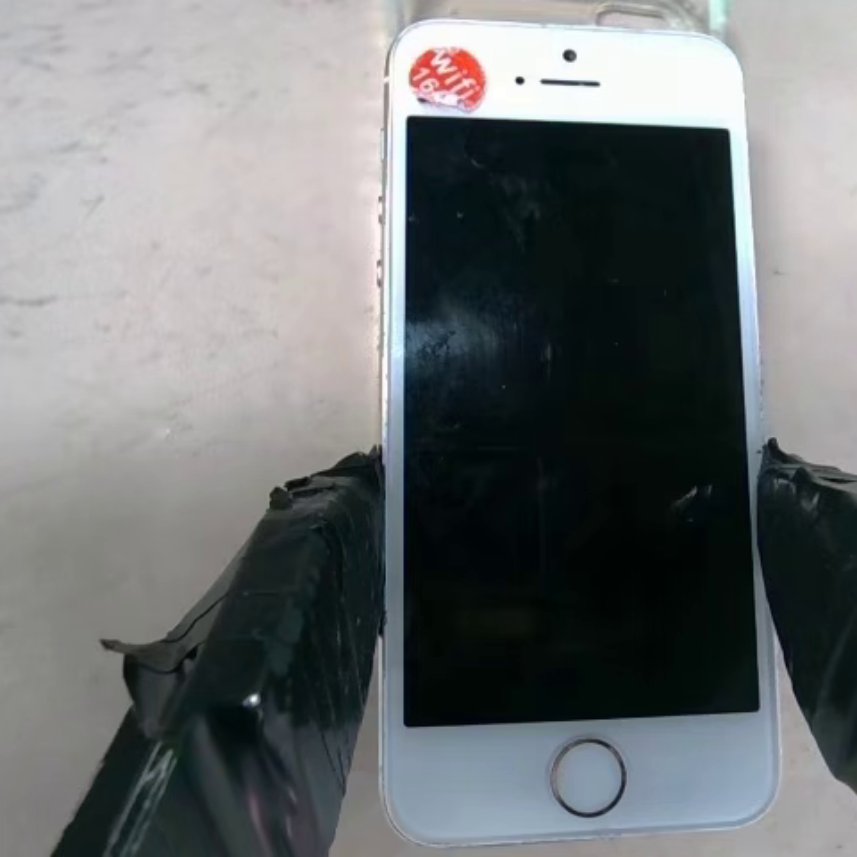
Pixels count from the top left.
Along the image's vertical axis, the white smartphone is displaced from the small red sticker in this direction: down.
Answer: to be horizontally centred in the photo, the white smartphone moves left.
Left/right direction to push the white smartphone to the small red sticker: left.
